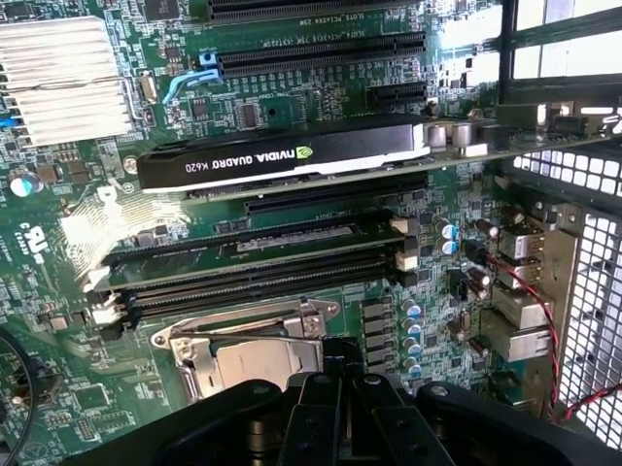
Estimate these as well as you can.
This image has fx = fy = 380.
Point x=303, y=335 lies at roughly 21.0 centimetres from the camera.
Ranking point x=100, y=318 and point x=185, y=179 by depth, the farther comes out as point x=100, y=318.
Of the cpu at x=256, y=366 and the black graphics card at x=283, y=160, the camera is farther from the cpu.
Of point x=567, y=184 and the socket at x=193, y=341, the shallower in depth is point x=567, y=184.
The image puts point x=499, y=116 at a depth of 17.4 centimetres.
In this photo, of point x=182, y=198 and point x=272, y=173, the one closer to the camera is point x=272, y=173.
Going straight from the black graphics card at x=283, y=160 to the socket at x=193, y=341 covers 13.1 centimetres.
